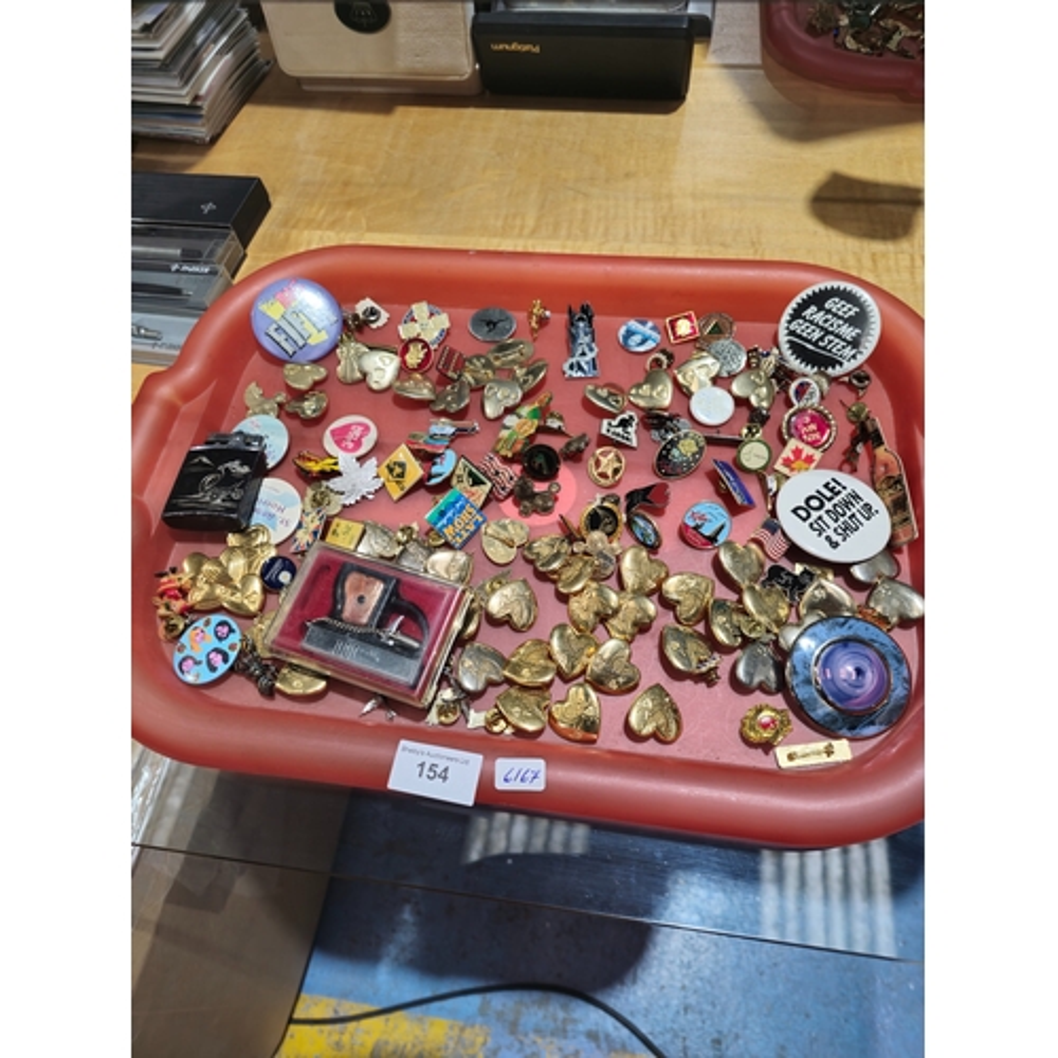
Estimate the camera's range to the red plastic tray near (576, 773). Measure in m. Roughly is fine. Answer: Estimated at 0.51 metres.
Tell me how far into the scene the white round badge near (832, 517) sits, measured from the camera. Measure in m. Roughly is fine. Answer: Approximately 0.56 metres.
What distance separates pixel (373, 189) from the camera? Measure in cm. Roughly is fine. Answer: The depth is 75 centimetres.
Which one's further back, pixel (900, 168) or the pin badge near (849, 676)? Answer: The more distant is pixel (900, 168).
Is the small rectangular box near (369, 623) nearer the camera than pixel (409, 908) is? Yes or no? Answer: yes
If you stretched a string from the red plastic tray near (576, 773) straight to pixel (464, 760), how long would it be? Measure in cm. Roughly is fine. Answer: My estimate is 5 centimetres.
